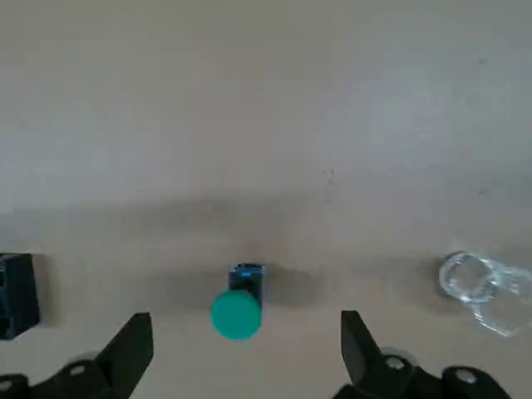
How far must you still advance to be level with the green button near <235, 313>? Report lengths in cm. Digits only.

7.9

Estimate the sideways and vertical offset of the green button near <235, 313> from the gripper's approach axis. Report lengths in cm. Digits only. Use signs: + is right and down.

[-1.5, 3.9]

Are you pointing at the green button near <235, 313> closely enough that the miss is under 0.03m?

No

